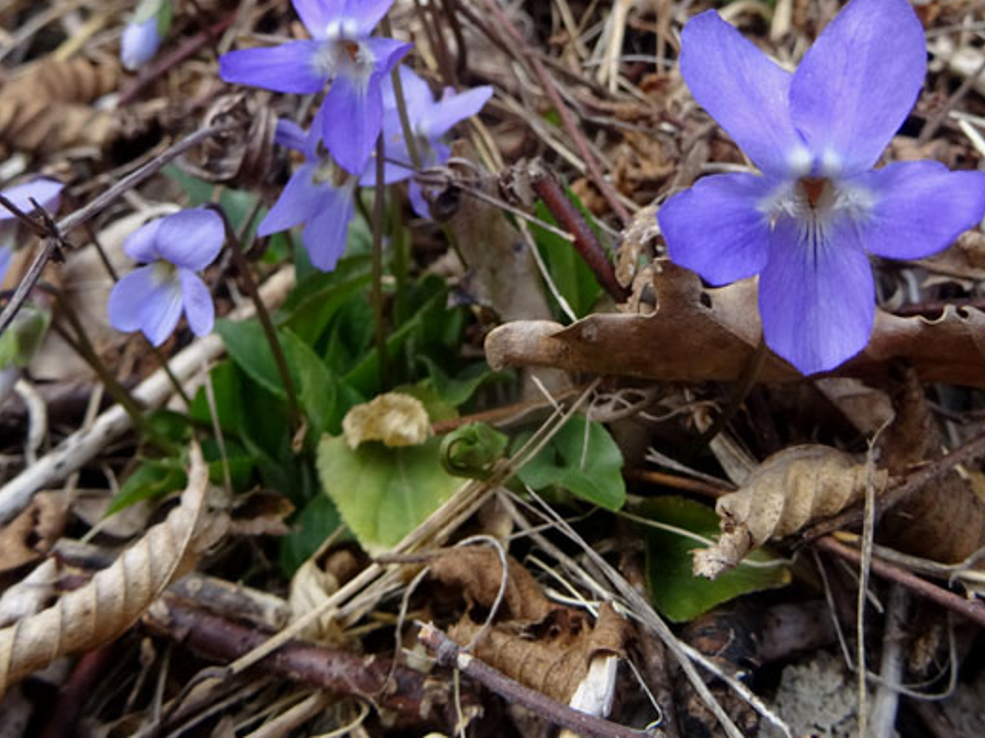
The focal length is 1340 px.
Distance (the brown plant debris at (731, 344), the dead wood stick at (297, 661)) ... 0.039m
measured depth of the brown plant debris at (731, 344) ... 0.093m
